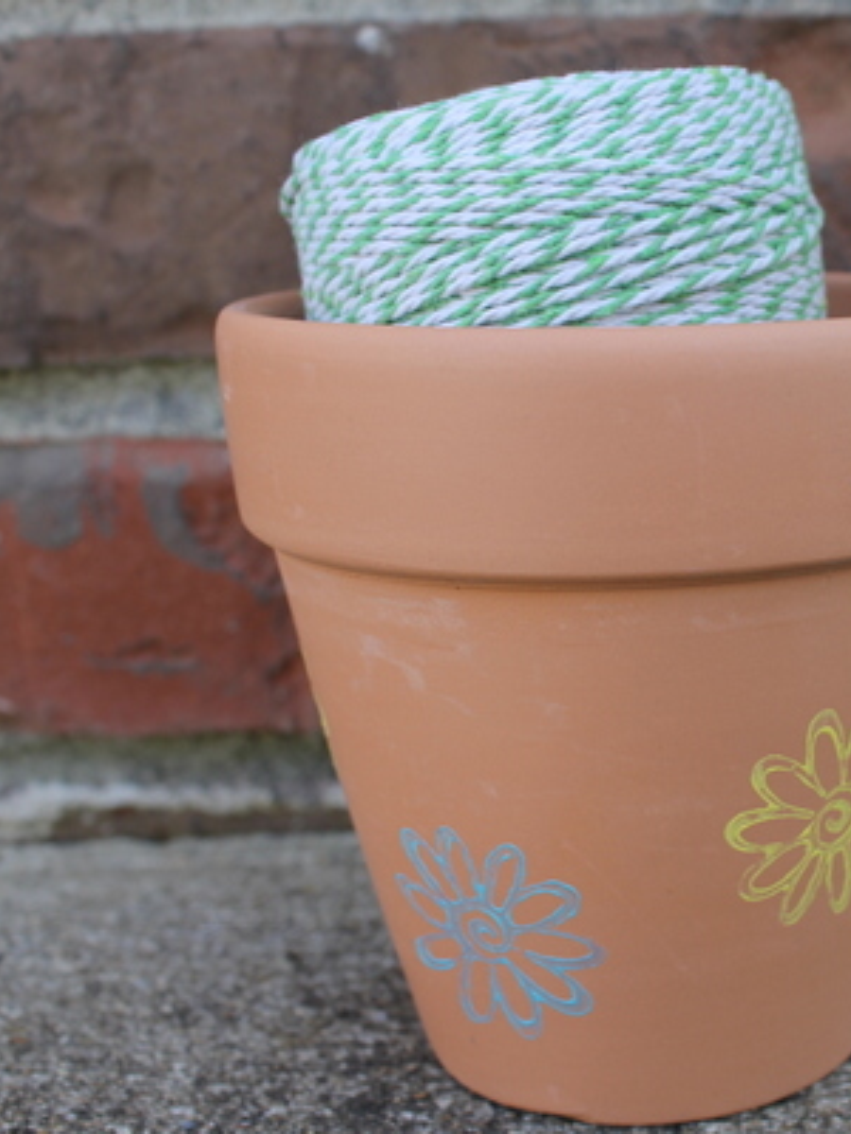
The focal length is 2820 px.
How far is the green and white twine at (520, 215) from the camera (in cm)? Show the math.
Edge pixels: (280, 205), (814, 194)
Real size ≈ 7.0 cm
Apparent size = √((814 − 280)² + (205 − 194)²) = 534 px
Depth = focal length × real size ÷ apparent size = 2820 × 7.0 ÷ 534 = 37.0 cm
